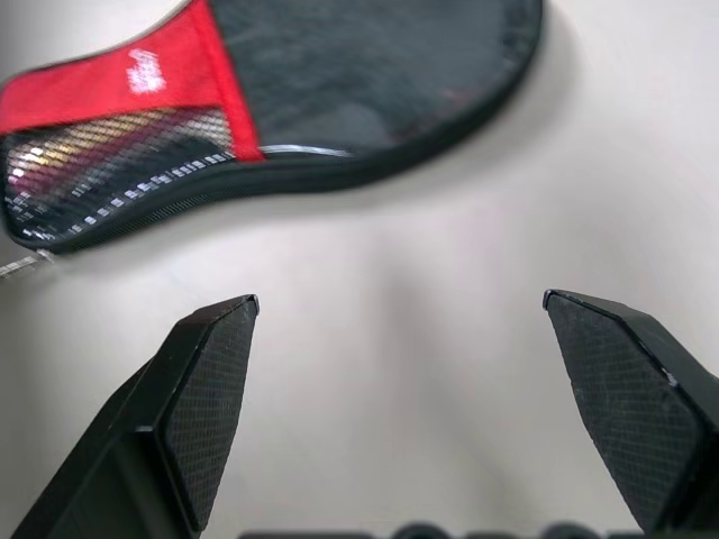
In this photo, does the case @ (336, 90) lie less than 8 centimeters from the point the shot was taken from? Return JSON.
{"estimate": false}
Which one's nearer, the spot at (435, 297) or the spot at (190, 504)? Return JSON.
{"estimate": "spot at (190, 504)"}
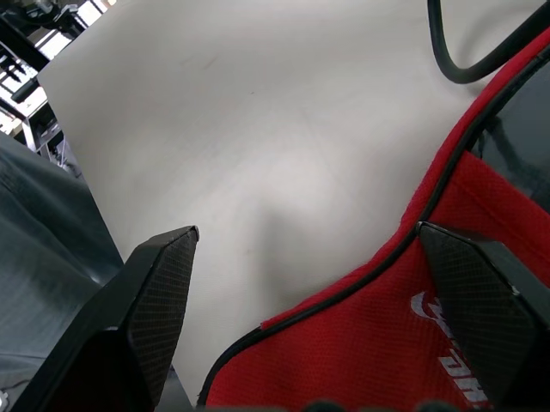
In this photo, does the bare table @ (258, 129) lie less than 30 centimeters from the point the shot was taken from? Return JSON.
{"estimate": true}
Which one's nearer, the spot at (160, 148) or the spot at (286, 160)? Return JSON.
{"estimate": "spot at (286, 160)"}
